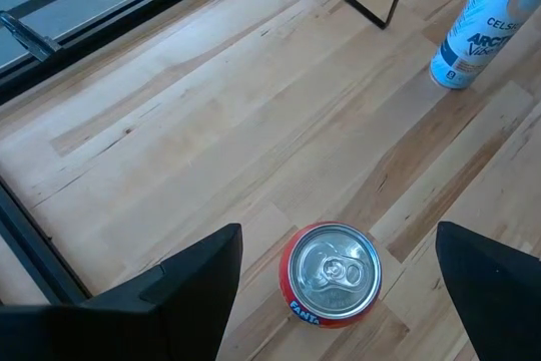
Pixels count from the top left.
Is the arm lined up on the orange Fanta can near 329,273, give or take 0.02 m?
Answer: Nope.
